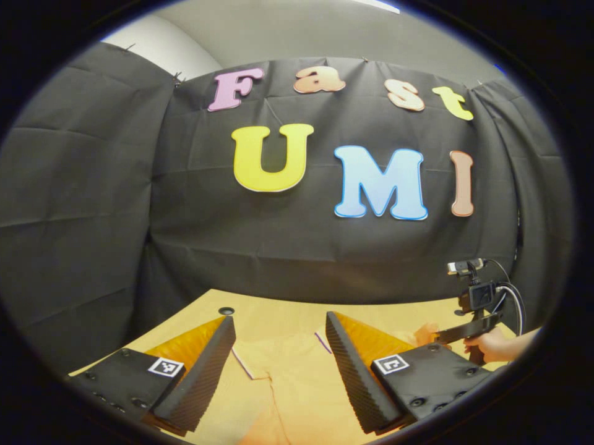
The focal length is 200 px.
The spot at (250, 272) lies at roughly 77 cm from the camera.
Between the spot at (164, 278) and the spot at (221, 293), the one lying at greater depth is the spot at (164, 278).
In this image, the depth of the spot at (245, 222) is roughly 78 cm.
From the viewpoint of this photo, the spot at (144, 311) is 77 cm away.
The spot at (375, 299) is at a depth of 71 cm.
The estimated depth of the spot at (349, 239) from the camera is 71 cm.
